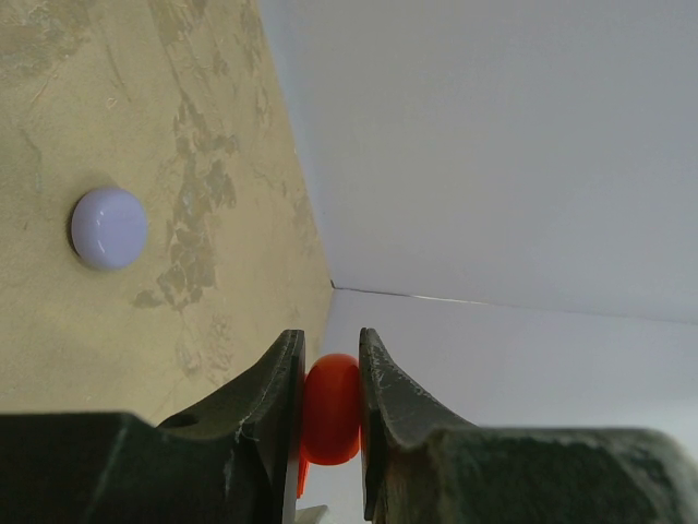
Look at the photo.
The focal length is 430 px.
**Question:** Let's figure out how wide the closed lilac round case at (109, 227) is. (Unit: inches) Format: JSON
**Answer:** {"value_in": 1.8}

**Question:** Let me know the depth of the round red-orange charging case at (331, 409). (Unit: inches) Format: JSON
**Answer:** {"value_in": 5.1}

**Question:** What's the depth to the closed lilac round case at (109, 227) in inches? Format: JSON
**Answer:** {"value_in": 9.5}

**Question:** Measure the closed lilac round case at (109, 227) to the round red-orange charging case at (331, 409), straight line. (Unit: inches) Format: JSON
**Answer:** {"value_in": 7.4}

